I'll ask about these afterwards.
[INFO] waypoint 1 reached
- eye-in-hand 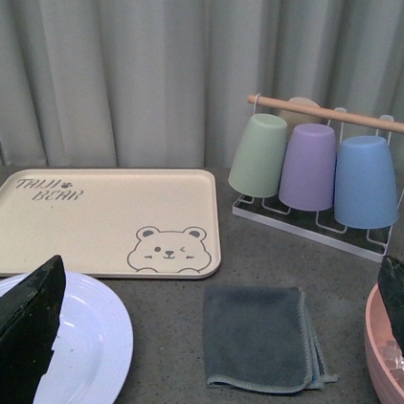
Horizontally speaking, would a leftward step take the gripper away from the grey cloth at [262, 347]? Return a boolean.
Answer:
True
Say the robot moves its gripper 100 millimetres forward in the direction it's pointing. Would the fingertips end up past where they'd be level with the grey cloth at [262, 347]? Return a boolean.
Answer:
False
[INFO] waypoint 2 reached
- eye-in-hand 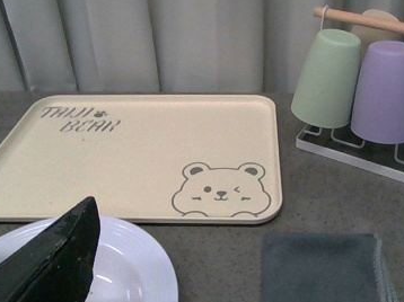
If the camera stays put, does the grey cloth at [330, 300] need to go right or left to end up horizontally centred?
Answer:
Left
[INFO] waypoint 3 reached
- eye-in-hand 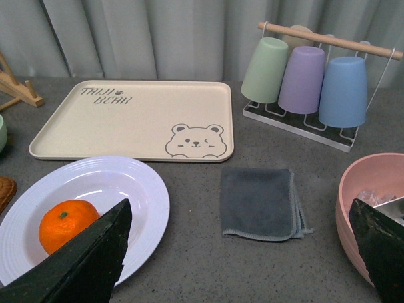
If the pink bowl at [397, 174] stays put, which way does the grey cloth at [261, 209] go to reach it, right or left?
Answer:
Right
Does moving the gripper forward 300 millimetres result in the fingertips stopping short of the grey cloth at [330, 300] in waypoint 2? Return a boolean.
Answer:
False
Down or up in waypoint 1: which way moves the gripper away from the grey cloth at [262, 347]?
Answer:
Up
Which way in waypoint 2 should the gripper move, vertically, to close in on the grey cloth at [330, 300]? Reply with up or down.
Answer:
Down
